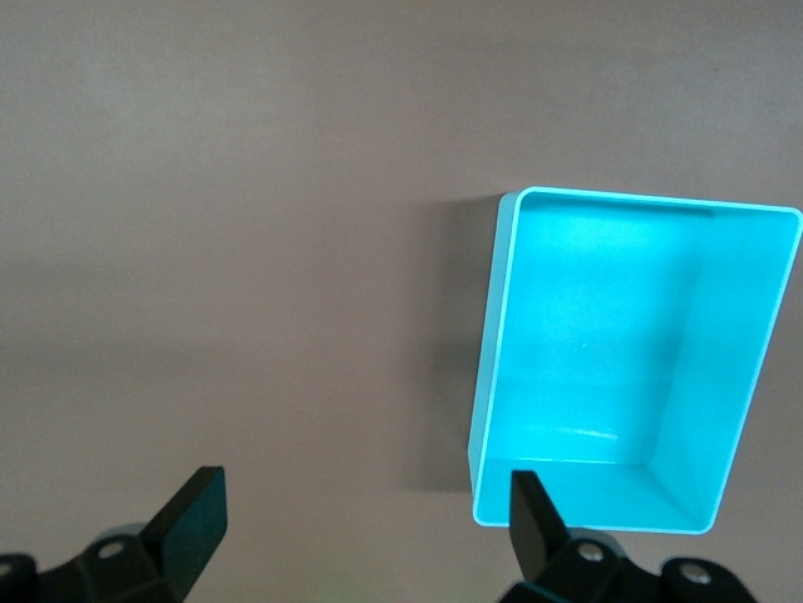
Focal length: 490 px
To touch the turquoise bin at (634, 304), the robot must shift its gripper 0.259 m to the right, 0.017 m up and 0.354 m forward.
